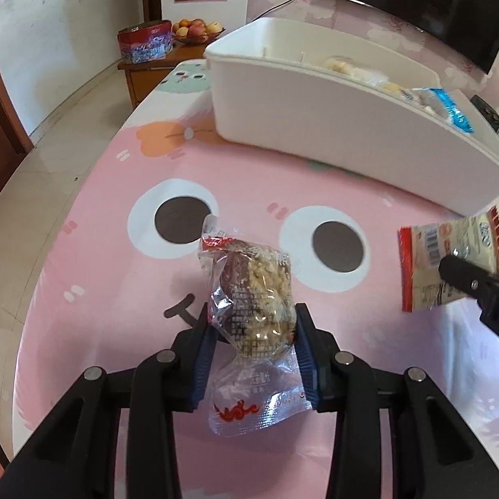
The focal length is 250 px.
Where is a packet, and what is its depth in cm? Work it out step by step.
Pixel: (258, 390)
Edge pixels: (214, 326), (296, 320)
Span in the image = √((296 - 214)² + (326 - 320)²) = 82 px
Real span ≈ 3.4 cm
Depth = focal length · real span / span in the image = 250 · 3.4 / 82 = 10.4 cm
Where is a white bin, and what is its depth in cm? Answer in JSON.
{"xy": [276, 97], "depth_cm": 15.5}
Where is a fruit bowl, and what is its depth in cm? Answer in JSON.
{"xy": [206, 37], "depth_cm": 80.7}
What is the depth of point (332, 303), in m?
0.15
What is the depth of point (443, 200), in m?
0.19
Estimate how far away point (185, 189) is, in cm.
18.1
